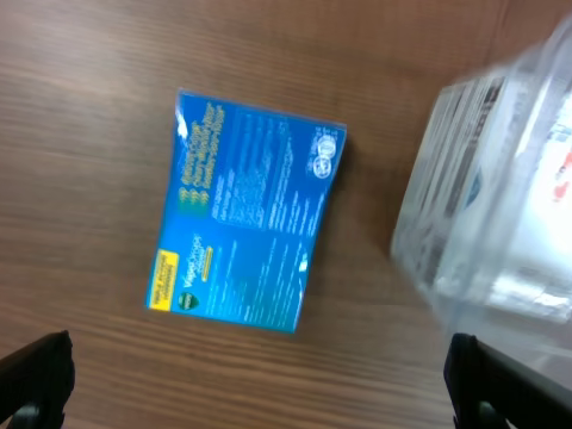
what is distance between pixel (193, 211) and pixel (302, 273)
A. 11.0 centimetres B. 6.3 centimetres
B
From where this photo was taken, how far away is pixel (64, 140)?
A. 118.1 centimetres B. 20.6 centimetres C. 36.8 centimetres D. 66.0 centimetres
B
Now find how far pixel (487, 51) is from pixel (275, 310).
A. 36.3 centimetres B. 18.0 centimetres
B
what is distance of pixel (302, 273) to the camera
A. 86.5 centimetres B. 9.6 centimetres C. 41.6 centimetres D. 20.0 centimetres
D
please estimate depth for pixel (193, 211)
A. 9.0 centimetres B. 38.6 centimetres C. 18.6 centimetres D. 80.2 centimetres
C
Along the viewing direction, how far away is pixel (487, 51)?
A. 21.5 centimetres B. 15.2 centimetres C. 30.4 centimetres D. 10.7 centimetres
A
Please tell me the depth of pixel (207, 111) as seen from the camera.
A. 17.8 centimetres B. 8.4 centimetres
A
